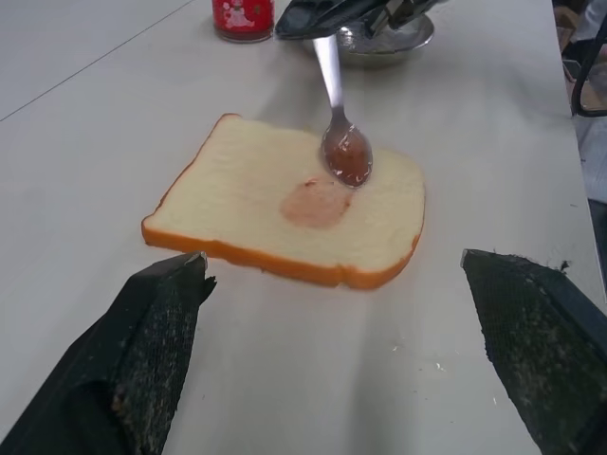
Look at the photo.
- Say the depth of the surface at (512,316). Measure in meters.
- 0.077 meters
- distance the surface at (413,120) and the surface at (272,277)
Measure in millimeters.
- 181 millimeters
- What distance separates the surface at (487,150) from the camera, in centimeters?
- 27.4 centimeters
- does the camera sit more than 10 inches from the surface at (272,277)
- no
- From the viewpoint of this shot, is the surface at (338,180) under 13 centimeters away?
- no
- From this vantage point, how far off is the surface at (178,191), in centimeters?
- 21.1 centimeters
